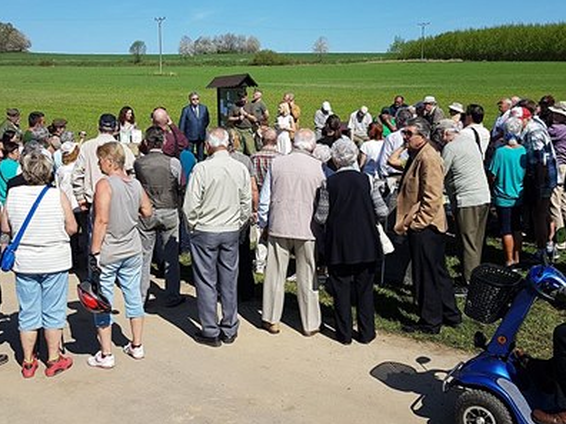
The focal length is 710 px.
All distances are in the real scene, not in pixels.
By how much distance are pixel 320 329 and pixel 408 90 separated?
138 feet

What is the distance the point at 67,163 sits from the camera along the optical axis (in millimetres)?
9145

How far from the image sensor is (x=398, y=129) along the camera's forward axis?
34.4ft

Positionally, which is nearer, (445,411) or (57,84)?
(445,411)

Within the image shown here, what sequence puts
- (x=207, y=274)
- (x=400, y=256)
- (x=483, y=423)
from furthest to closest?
(x=400, y=256), (x=207, y=274), (x=483, y=423)

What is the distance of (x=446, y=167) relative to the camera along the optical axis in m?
7.76

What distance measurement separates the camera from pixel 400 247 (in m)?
8.69

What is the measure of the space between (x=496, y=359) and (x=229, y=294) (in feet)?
9.51

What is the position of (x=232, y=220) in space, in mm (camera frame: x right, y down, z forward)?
(-502, 85, 6969)

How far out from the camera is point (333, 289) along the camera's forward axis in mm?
7007

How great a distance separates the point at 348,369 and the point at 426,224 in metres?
1.74

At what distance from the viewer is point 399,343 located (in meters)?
6.98

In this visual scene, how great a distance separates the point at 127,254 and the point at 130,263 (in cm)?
11

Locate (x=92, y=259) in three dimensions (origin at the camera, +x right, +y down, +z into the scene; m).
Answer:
(-1.69, 0.42, 6.21)

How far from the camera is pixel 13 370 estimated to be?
20.9ft

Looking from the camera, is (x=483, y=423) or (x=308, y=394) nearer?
(x=483, y=423)

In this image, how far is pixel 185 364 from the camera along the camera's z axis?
255 inches

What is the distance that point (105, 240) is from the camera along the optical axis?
632 centimetres

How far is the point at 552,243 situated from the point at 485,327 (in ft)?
8.42

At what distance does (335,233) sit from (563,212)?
4467 mm

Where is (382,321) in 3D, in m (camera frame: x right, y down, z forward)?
(1.06, 1.17, 7.55)

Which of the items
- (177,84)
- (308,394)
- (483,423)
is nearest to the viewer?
(483,423)

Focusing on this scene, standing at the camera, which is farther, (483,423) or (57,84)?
(57,84)
